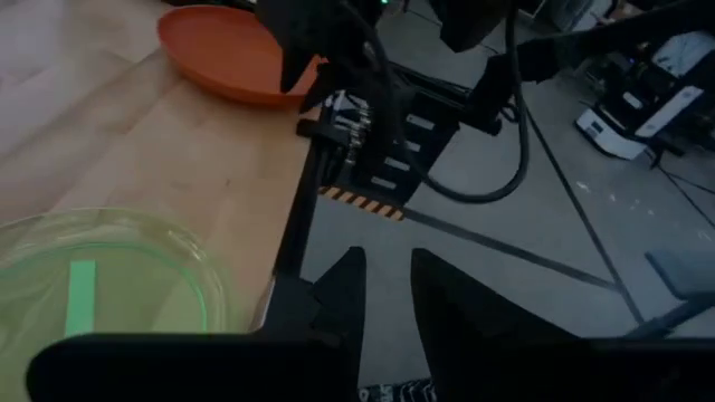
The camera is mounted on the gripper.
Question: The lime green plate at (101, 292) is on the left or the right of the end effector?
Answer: left

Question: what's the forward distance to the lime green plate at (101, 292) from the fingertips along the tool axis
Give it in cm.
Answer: 8.7

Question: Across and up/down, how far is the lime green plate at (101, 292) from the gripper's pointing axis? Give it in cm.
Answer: 16.6 to the left; 6.7 down

